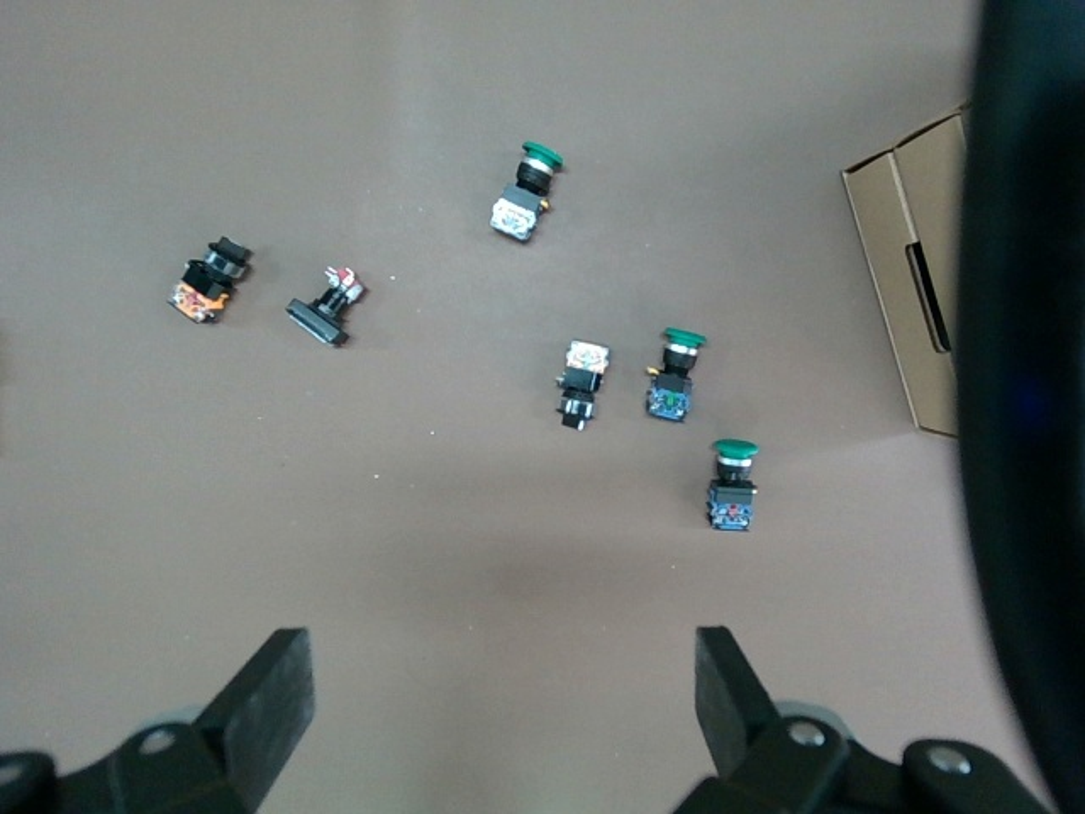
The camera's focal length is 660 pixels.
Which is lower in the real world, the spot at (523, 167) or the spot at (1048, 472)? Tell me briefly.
It's the spot at (523, 167).
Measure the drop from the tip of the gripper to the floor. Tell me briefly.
I'd estimate 43.9 centimetres.
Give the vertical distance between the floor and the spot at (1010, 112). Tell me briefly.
Its height is 35.3 centimetres.
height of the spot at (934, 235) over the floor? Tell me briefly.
It's 10.6 centimetres up.
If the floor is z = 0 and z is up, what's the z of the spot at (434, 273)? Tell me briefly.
Its height is 0.0 centimetres.
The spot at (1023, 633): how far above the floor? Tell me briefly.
Its height is 36.0 centimetres.
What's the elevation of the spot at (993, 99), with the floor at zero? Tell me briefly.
Its height is 34.8 centimetres.
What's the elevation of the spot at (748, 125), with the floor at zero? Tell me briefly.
Its height is 0.0 centimetres.
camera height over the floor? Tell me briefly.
The camera is at 59.4 centimetres.
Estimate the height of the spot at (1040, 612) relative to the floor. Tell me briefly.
Its height is 36.4 centimetres.
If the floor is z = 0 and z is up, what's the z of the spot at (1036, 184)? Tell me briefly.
It's 35.9 centimetres up.
